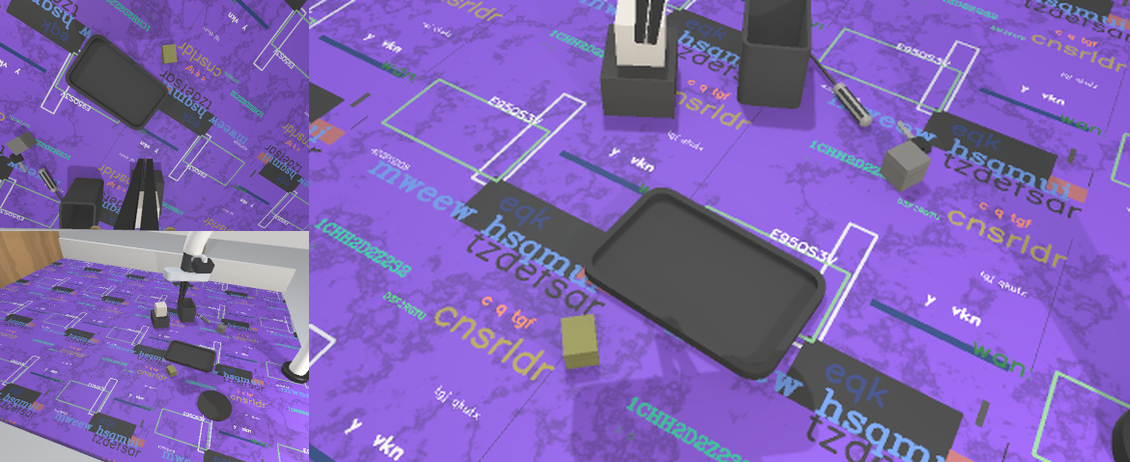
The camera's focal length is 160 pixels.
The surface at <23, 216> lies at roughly 382 millimeters from the camera.
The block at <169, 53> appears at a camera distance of 303 millimeters.
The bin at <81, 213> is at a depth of 392 millimeters.
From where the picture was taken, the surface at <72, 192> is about 326 millimeters away.
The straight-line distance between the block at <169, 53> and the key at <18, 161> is 383 millimeters.
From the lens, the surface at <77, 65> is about 310 millimeters away.
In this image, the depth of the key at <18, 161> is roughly 344 millimeters.
